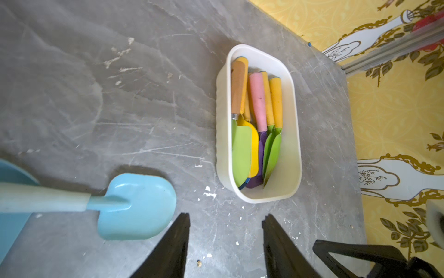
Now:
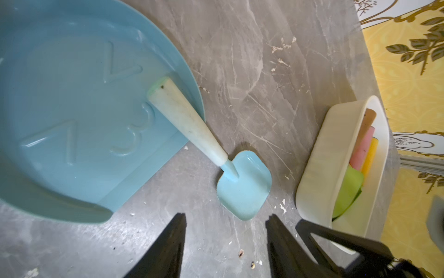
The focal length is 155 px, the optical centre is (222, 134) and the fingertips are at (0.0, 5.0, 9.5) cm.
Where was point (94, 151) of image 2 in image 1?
out of view
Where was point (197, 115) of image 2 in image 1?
[14, 186]
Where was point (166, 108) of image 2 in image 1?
out of view
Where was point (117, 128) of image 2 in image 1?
out of view
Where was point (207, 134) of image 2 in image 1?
[36, 195]
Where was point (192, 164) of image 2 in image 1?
[57, 224]
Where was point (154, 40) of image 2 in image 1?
out of view
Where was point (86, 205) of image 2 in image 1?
out of view
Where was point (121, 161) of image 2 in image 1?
out of view
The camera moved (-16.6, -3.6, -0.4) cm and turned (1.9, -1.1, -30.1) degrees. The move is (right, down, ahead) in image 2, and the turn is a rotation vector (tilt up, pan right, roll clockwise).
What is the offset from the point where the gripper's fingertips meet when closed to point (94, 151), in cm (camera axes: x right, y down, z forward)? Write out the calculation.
Match in image 1: out of view, so can't triangulate
Depth by eye ≈ 12.3 cm
Right of the camera = (x − centre x) × depth / focal length = (94 − 222) × 12.3 / 155 = -10.2 cm
Down from the camera = (y − centre y) × depth / focal length = (151 − 134) × 12.3 / 155 = 1.3 cm
Offset = (right, down, depth) − fingertips = (-10.2, 1.3, 12.3) − (0.0, 5.0, 9.5) = (-10.2, -3.7, 2.8) cm
Between the fingers? no
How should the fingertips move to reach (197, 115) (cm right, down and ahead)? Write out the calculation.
Match in image 1: (14, 186)
Lens distortion: small
Without the rotation = (14, 186) rotated by (-1.9, 1.1, 30.1) degrees = (23, 82)
Parallax in x = 23 − 197 = -174 px
Pixels from centre = 23 − 222 = -199 px
Depth = (focal length × move right − pixels from centre × move ahead) / parallax = (155 × (-16.6) − (-199) × (-0.4)) / (-174) = (-2573 − 79.6) / (-174) = -2652.6 / (-174) = 15.2 cm
Right of the camera = (x − centre x) × depth / focal length = (197 − 222) × 15.2 / 155 = -2.5 cm
Down from the camera = (y − centre y) × depth / focal length = (115 − 134) × 15.2 / 155 = -1.9 cm
Offset = (right, down, depth) − fingertips = (-2.5, -1.9, 15.2) − (0.0, 5.0, 9.5) = (-2.5, -6.9, 5.7) cm
Between the fingers? no
